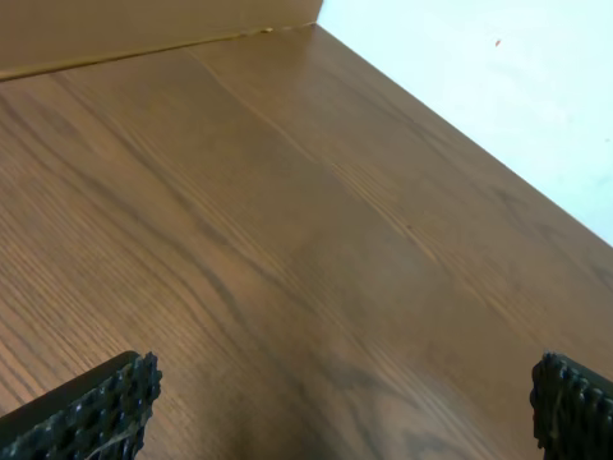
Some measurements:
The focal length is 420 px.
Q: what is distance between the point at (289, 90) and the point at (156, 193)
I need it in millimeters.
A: 312 millimeters
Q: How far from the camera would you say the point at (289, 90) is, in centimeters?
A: 67.9 centimeters
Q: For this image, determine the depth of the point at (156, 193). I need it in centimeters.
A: 47.0 centimeters
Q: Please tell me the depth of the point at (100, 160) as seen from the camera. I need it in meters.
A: 0.475 meters
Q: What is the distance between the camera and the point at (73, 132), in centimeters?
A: 48.9 centimeters
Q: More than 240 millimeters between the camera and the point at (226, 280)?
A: yes
